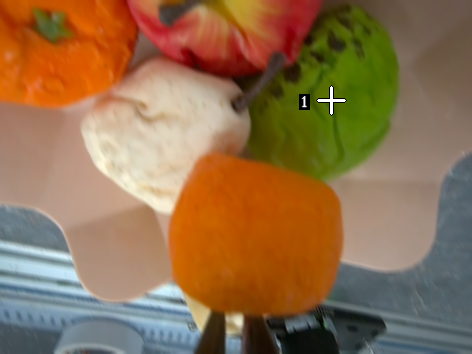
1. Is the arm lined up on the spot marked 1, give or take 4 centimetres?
No
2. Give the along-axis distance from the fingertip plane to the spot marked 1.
The approach-axis offset between the TCP and the spot marked 1 is 3.0 centimetres.
